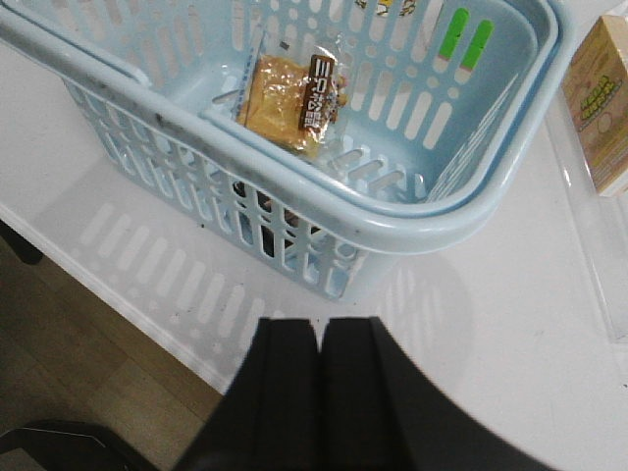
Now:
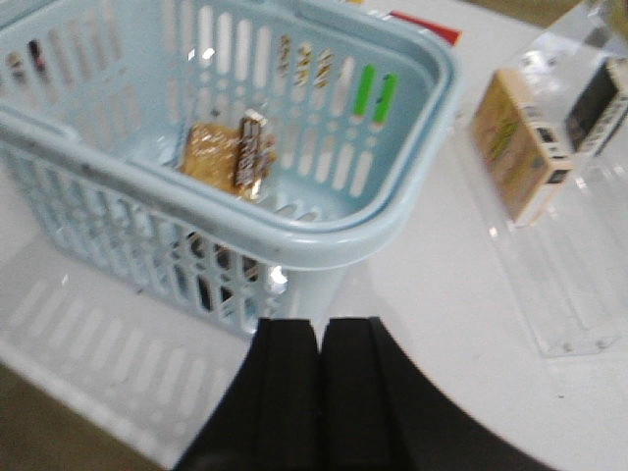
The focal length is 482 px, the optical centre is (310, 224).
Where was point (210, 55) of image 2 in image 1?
out of view
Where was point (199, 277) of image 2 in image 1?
[264, 226]
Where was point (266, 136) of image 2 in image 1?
[337, 77]
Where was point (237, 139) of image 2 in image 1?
[307, 78]
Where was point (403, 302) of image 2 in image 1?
[465, 268]
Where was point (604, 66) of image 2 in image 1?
out of view
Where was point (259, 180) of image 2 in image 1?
[327, 123]
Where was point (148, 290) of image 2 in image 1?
[211, 226]
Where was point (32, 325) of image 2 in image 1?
[98, 249]
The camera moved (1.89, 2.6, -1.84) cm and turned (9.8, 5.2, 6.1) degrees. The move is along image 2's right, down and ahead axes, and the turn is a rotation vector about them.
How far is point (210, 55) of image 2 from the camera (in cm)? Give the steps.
In image 1: out of view, so can't triangulate
Depth by eye ≈ 43.7 cm
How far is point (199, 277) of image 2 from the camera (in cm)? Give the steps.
In image 1: (264, 226)
Lens distortion: small
Without the rotation = (264, 226) rotated by (-9.8, -5.2, -6.1) degrees = (223, 317)
Parallax in y = 317 − 277 = 40 px
Pixels from centre = 317 − 224 = 93 px
Depth = (focal length × move down − pixels from centre × move ahead) / parallax = (482 × 2.6 − 93 × (-1.84)) / 40 = (1253.2 − (-171.12)) / 40 = 1424.32 / 40 = 35.6 cm
